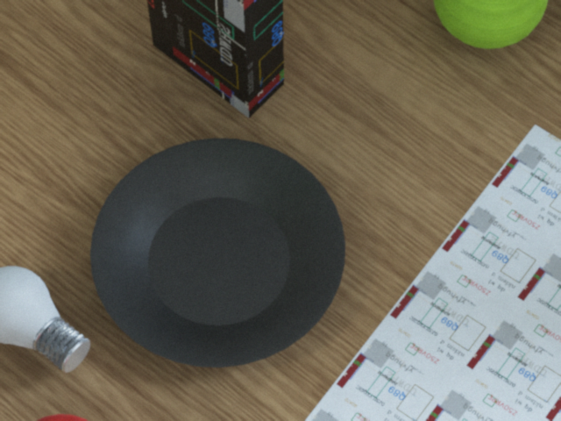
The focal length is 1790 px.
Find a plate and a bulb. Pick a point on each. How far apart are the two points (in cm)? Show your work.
Plate: at (217, 253), depth ≈ 116.7 cm
Bulb: at (37, 320), depth ≈ 110.8 cm
Offset in the image plane ≈ 11.7 cm
Depth offset = 116.7 − 110.8 = 5.9 cm
Distance = √(offset in the image plane² + depth offset²) = √(11.7² + 5.9²) = 13.1 cm
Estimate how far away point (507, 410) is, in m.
1.119
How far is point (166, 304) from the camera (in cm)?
115.1
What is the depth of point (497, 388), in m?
1.126
